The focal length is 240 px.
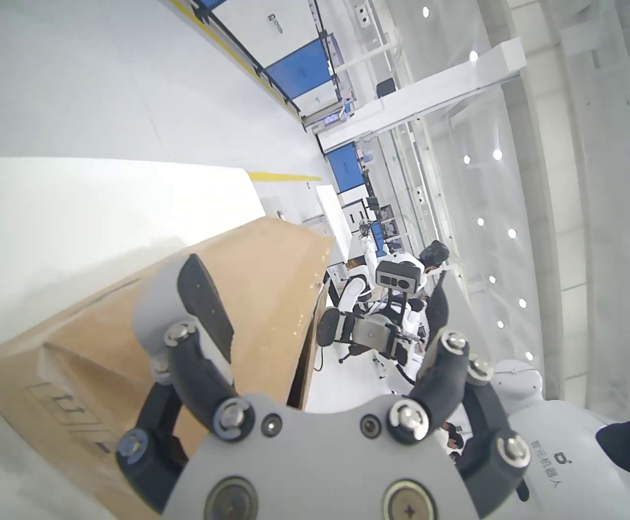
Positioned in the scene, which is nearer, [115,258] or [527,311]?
[115,258]

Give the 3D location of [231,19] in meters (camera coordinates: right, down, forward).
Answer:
(-0.986, -2.598, 2.365)

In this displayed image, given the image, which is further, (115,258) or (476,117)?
(476,117)

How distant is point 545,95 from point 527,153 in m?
1.464

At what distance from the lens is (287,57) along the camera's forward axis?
11.213ft

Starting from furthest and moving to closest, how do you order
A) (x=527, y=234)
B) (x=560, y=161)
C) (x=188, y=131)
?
1. (x=527, y=234)
2. (x=560, y=161)
3. (x=188, y=131)

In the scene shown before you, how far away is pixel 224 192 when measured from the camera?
1.898 feet

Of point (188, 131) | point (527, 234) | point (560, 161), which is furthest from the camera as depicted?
point (527, 234)

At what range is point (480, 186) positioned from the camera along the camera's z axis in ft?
23.453

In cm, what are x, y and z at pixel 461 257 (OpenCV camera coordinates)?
(482.1, -8.0, 804.6)

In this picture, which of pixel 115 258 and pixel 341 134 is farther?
pixel 341 134

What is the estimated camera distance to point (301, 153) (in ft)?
15.947

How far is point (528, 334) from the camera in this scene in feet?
22.082

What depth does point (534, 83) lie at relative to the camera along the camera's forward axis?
5.289 metres

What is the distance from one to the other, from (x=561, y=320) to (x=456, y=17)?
28.442 ft

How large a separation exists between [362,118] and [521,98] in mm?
4323

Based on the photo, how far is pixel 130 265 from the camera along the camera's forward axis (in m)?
0.311

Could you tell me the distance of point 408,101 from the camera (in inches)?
255.21

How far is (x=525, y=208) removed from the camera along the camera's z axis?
6459 mm

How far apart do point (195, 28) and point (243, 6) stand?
630 millimetres

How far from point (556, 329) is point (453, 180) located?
524.0cm

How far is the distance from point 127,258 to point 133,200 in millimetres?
97

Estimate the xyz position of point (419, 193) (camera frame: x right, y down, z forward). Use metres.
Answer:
(3.458, -2.373, 8.307)
